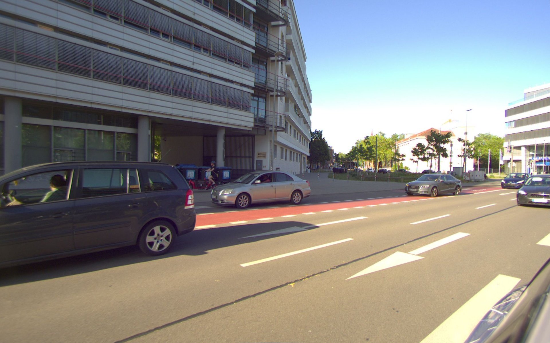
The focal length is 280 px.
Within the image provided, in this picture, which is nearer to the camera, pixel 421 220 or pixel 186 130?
pixel 421 220

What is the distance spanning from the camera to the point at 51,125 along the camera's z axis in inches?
579

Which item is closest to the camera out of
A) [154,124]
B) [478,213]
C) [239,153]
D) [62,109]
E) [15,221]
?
[15,221]

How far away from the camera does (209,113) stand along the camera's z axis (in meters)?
20.4

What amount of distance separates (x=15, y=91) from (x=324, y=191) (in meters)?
17.3

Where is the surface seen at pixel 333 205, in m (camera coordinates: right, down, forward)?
(2.63, 1.51, 12.07)

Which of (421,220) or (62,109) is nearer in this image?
(421,220)

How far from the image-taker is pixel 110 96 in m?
15.6

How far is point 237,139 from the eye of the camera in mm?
28285

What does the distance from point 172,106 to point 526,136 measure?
97932mm

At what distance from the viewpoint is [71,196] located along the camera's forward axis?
438cm

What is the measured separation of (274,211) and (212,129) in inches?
617

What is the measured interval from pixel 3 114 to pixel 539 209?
23.7 m

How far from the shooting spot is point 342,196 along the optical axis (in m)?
16.4

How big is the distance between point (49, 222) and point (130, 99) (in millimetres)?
14073

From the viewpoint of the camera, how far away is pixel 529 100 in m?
77.3

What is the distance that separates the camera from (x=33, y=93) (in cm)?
1328

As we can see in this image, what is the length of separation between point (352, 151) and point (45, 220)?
5883cm

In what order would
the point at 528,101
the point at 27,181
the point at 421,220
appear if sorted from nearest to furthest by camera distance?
the point at 27,181 < the point at 421,220 < the point at 528,101

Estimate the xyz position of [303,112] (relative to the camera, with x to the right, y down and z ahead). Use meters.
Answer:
(5.18, -8.65, 45.55)

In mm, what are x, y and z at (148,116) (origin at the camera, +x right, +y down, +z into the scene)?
(-7668, -3131, 17698)

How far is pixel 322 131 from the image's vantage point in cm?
7890

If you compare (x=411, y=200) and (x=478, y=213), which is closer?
(x=478, y=213)
